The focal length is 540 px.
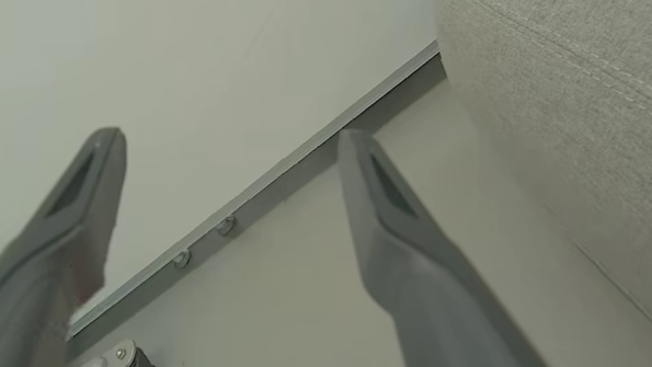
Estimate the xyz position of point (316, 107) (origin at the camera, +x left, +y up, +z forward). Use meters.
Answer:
(0.013, 0.106, 0.762)

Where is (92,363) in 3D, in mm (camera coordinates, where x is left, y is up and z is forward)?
(345, -271, 790)

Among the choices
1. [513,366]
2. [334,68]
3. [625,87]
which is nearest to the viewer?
[513,366]

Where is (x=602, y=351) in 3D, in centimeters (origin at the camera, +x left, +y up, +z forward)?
(-22.9, -13.9, 52.9)

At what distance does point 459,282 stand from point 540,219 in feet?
1.893

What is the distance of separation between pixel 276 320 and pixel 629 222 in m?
0.539

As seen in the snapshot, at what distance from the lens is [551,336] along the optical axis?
55.7cm

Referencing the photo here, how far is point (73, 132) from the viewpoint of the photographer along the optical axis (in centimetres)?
67.1

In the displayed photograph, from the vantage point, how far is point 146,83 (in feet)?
2.164

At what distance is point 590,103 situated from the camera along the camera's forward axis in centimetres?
28.2

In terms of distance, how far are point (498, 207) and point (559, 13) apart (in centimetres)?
38.6

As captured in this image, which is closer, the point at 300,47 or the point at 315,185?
the point at 300,47

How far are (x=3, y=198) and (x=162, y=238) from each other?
0.245 meters

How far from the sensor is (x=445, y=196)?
70.6cm

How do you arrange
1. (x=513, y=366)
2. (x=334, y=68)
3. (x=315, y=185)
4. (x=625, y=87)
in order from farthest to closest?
(x=315, y=185)
(x=334, y=68)
(x=625, y=87)
(x=513, y=366)

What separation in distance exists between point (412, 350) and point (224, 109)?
2.177 ft

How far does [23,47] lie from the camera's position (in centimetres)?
58.0

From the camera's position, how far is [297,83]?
728 mm

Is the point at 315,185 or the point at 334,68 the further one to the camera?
the point at 315,185

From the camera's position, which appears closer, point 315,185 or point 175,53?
point 175,53

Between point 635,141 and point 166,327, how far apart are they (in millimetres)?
775

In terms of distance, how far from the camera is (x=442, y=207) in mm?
699

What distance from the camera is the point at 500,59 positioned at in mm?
342
